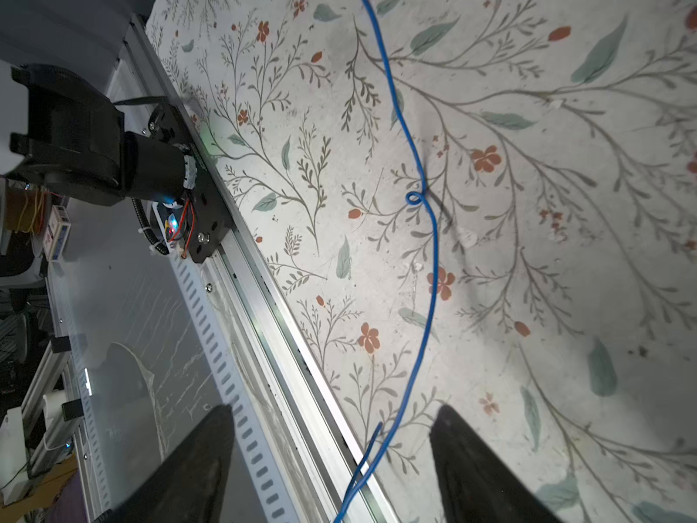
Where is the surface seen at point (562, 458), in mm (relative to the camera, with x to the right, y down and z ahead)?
(109, 94, 157)

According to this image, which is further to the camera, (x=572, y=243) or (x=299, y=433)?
(x=299, y=433)

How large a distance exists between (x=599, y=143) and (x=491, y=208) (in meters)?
0.055

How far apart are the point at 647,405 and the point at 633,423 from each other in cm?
1.0

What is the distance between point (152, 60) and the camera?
0.392 m

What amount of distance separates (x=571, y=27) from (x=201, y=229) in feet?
1.073

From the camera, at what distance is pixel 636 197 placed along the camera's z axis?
0.145m

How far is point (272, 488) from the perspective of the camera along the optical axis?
0.261m

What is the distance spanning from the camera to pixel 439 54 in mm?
192

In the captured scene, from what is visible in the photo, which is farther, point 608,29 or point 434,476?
point 434,476

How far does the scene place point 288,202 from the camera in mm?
258

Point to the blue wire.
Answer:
(436, 280)

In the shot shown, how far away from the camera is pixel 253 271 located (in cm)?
28.3

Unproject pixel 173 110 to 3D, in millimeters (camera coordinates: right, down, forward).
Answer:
(-218, -176, 348)

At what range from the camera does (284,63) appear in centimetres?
26.3

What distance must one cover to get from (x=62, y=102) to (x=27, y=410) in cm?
75.5

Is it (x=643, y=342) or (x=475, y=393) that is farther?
(x=475, y=393)

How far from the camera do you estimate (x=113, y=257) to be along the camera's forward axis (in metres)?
0.445
